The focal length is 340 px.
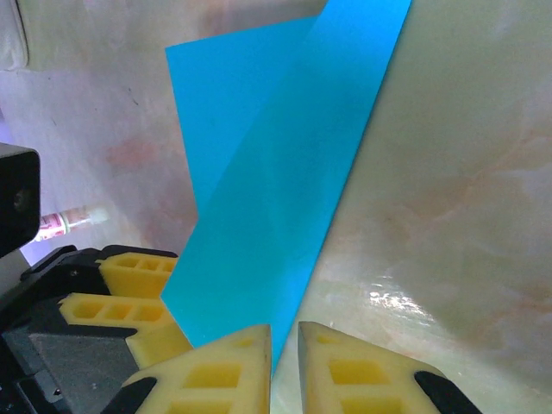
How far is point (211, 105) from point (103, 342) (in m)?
0.098

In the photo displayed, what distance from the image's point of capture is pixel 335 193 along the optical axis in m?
0.102

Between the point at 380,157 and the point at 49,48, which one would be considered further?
the point at 49,48

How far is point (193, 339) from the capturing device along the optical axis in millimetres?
130

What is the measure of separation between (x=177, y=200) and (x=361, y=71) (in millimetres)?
127

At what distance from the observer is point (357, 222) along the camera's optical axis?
0.101 m

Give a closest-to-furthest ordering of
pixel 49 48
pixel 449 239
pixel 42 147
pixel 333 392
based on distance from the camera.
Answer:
pixel 333 392 < pixel 449 239 < pixel 49 48 < pixel 42 147

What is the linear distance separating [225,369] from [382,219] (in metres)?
0.056

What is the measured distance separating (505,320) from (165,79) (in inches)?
6.22

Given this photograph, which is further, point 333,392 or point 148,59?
point 148,59

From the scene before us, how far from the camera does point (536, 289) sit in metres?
0.072

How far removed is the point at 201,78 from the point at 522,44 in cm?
10.7

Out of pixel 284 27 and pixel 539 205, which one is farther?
pixel 284 27

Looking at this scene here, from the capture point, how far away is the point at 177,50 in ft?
0.459

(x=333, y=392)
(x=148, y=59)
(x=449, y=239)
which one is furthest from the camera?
(x=148, y=59)

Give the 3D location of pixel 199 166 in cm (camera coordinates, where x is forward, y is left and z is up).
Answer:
(15.5, 3.6, 1.9)

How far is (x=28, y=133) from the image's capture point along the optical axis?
43.0cm

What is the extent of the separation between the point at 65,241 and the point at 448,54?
19.86 inches

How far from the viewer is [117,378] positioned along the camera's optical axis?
0.408 ft

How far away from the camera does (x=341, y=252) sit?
0.358ft

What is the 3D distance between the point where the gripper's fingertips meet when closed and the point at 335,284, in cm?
3.0

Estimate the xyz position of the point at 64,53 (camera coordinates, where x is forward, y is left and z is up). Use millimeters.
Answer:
(246, 159, 114)

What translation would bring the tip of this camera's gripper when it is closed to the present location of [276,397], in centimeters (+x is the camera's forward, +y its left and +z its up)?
(7.2, 0.3, -5.7)

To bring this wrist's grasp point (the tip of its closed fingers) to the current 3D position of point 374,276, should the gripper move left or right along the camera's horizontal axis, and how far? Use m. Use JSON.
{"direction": "right", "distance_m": 0.028}

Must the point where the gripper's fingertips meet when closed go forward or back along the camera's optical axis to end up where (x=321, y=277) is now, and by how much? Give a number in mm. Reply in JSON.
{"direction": "forward", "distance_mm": 26}

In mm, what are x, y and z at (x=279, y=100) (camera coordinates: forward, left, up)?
(99, 0, 32)

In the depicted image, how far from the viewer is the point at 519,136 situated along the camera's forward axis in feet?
0.220
